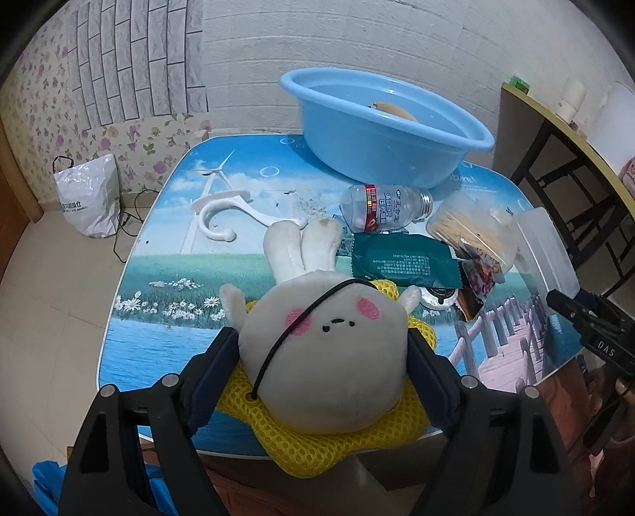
Could you work out the distance between the white plush rabbit at column 324, row 357 and the empty plastic bottle at column 385, row 206, in centimeters?
=> Approx. 14.2 cm.
Say how far the blue basin at column 381, row 135 is from pixel column 430, row 89. [centimeters]
=> Approx. 58.3 cm.
Compute the norm of the vector from the snack wrapper at column 480, row 274 to the green packet at column 405, row 260. [centimeters]
=> Approx. 6.0 cm.
Find the depth of the empty plastic bottle at column 385, row 206. [centimeters]
=> Approx. 18.7 cm.
Who's closer to the camera, the picture-printed table at column 191, row 278 or the white plush rabbit at column 324, row 357?
=> The white plush rabbit.
Quick one: depth of the snack wrapper at column 480, row 274, in centimeters?
=> Approx. 15.0 cm.
The green packet at column 405, row 260 is how far from the camera, in centimeters?
=> Approx. 17.3 cm.
